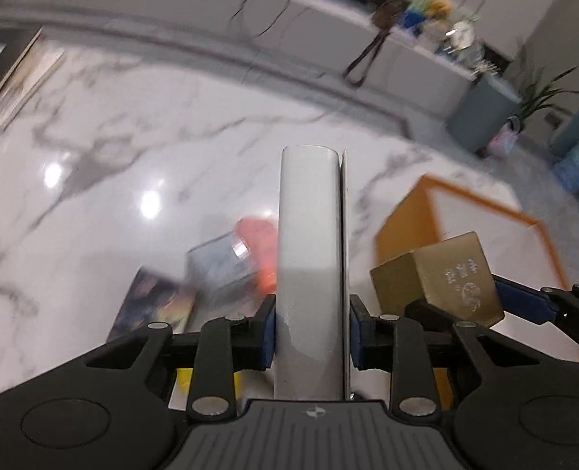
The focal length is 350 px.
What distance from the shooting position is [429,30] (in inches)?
56.10

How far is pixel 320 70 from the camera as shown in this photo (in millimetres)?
1540

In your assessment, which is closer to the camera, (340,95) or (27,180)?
(27,180)

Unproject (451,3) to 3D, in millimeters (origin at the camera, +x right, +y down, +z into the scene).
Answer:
(770, -1124, 1314)

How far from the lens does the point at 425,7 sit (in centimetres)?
135.4

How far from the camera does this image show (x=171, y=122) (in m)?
0.430

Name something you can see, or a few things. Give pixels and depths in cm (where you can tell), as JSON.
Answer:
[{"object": "orange bottle", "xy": [259, 244], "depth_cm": 31.6}, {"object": "picture-cover box", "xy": [155, 303], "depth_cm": 27.0}, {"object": "marble table", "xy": [92, 169], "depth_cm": 34.7}, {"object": "flat white box", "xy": [311, 249], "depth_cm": 13.4}, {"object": "clear cube", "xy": [219, 265]}]

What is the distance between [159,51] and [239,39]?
1.295 ft

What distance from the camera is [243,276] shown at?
0.975 feet

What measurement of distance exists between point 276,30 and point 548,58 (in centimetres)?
155.1

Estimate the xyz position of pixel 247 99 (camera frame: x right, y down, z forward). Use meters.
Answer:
(-0.066, -0.205, 0.511)

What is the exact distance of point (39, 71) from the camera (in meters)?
0.399

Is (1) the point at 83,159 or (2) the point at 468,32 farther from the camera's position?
(2) the point at 468,32

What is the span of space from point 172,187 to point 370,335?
318 millimetres

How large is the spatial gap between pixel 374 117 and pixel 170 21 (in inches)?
40.97

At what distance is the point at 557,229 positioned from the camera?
1.547 meters

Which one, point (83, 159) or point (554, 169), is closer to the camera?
point (83, 159)

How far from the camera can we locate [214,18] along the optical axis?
4.421ft
